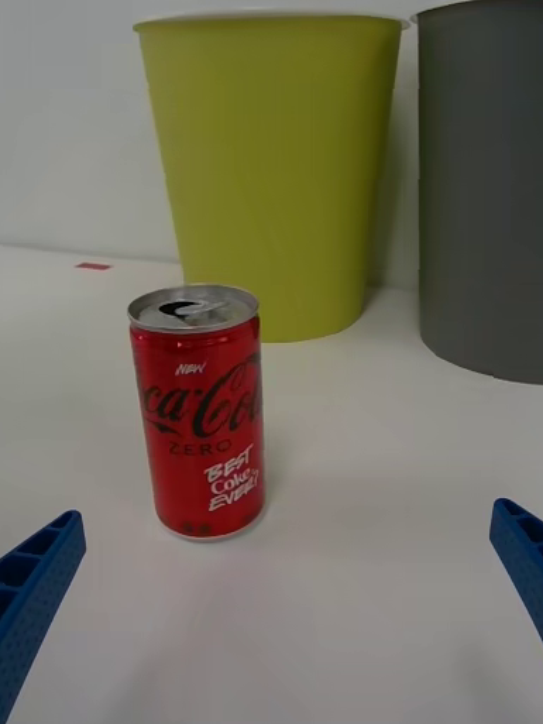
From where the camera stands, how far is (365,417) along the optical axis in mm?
342

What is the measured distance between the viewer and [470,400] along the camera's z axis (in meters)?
0.360

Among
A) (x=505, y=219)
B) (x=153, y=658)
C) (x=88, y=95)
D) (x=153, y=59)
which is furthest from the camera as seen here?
(x=88, y=95)

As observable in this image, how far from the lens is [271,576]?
229 mm

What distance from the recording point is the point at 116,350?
445mm

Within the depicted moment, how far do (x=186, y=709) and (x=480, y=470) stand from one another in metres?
0.186

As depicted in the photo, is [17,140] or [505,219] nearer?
[505,219]

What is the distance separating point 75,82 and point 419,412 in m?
0.543

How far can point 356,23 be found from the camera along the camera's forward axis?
1.127ft

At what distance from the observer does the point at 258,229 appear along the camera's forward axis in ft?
1.337

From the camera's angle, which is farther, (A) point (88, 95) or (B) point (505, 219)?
(A) point (88, 95)

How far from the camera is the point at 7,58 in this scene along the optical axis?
0.645m

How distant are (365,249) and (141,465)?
263 millimetres

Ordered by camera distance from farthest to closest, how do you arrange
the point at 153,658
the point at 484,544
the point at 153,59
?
1. the point at 153,59
2. the point at 484,544
3. the point at 153,658

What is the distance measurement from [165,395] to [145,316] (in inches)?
1.24

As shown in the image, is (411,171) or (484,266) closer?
(484,266)

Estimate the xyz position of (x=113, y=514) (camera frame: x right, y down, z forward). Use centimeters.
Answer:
(-7.6, 7.3, 26.7)

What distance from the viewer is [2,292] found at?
586 millimetres

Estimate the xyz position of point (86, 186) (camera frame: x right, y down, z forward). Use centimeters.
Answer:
(-22.6, -21.4, 68.1)

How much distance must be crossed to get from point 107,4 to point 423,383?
50.6cm

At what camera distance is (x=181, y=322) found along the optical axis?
0.211 m

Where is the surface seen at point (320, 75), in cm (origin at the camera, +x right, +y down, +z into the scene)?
(3.2, -18.3, 35.3)

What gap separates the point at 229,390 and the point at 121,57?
521mm
